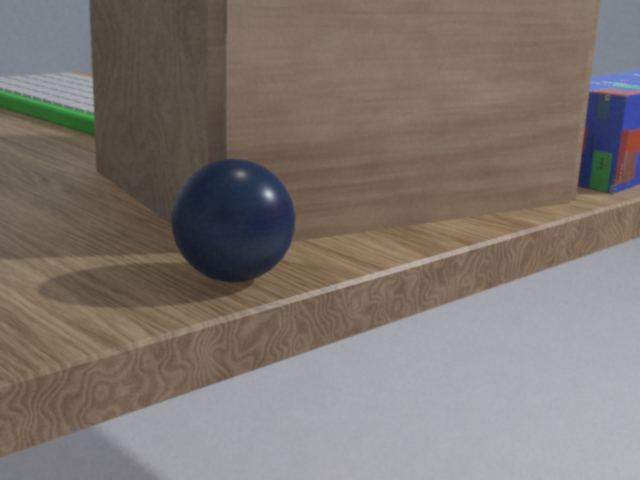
the ball seen at <233, 220> depth estimate - 38 cm
the surface at <426, 153> depth estimate - 50 cm
the surface at <272, 165> depth estimate - 46 cm
